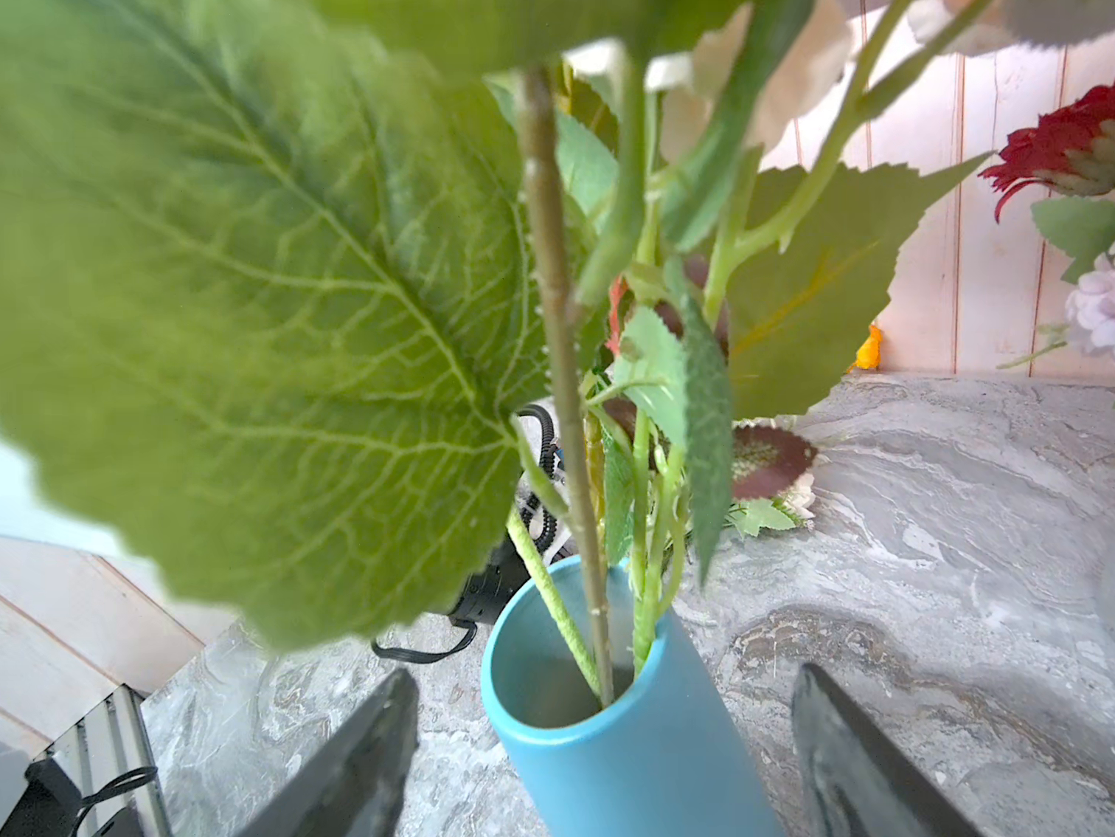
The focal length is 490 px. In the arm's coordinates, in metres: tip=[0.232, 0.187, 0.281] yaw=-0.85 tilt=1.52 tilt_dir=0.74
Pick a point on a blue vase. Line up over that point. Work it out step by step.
Blue vase: pixel (639, 759)
Where the gripper would land: (594, 692)
Gap right in the image ≈ -0.011 m, after correcting for the viewing angle (in raw pixels, the point is right of the landing spot)
Gap up in the image ≈ 0.023 m, after correcting for the viewing angle (in raw pixels, the point is below the landing spot)
Image right, in the arm's axes = (cos(yaw), sin(yaw)) = (cos(-0.85), sin(-0.85)) = (0.660, -0.751)
Image up, in the arm's axes = (-sin(yaw), cos(yaw)) = (0.751, 0.660)
Move = gap right * image right + gap up * image up = -0.011 * (0.660, -0.751) + 0.023 * (0.751, 0.660) = (0.010, 0.023) m
Target = tip + move = (0.232, 0.187) + (0.010, 0.023) = (0.242, 0.210) m
Length of the move = sqrt(0.010^2 + 0.023^2) = 0.025 m
Lined up before moving (within 0.02 m)? 0.025 >= 0.02, so no
